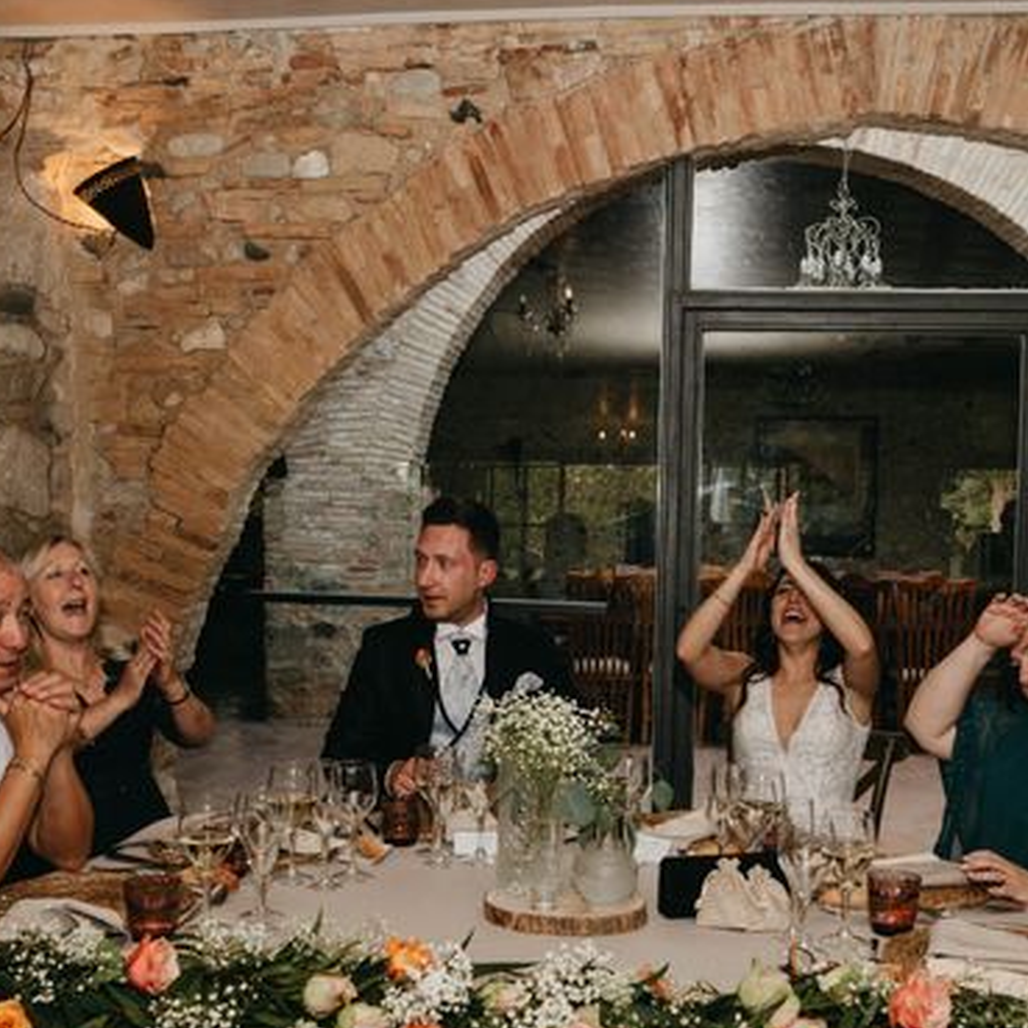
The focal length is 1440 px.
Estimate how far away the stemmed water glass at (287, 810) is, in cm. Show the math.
Endpoints: (290, 760), (290, 869)
True span ≈ 20.3 cm
Span in pixels = 869 - 760 = 109 px
Depth = focal length * true span / span in pixels = 1440 * 20.3 / 109 = 268.2 cm
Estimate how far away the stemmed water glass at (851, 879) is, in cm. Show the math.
Endpoints: (857, 804), (842, 938)
True span ≈ 21.9 cm
Span in pixels = sqrt((857 - 842)^2 + (938 - 804)^2) = 135 px
Depth = focal length * true span / span in pixels = 1440 * 21.9 / 135 = 233.6 cm
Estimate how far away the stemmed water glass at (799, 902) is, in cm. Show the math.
Endpoints: (787, 810), (797, 974)
True span ≈ 24.4 cm
Span in pixels = sqrt((797 - 787)^2 + (974 - 810)^2) = 164 px
Depth = focal length * true span / span in pixels = 1440 * 24.4 / 164 = 214.2 cm
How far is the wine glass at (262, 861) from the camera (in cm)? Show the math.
Endpoints: (261, 795), (261, 915)
True span ≈ 19.3 cm
Span in pixels = 915 - 795 = 120 px
Depth = focal length * true span / span in pixels = 1440 * 19.3 / 120 = 231.6 cm
